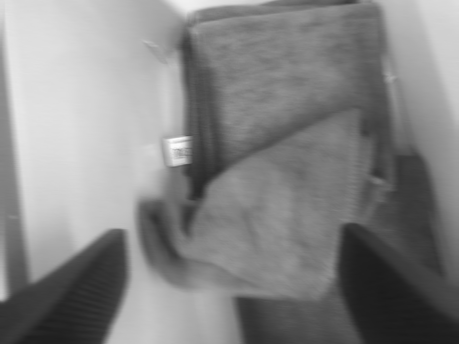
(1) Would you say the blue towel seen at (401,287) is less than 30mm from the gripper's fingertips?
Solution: No
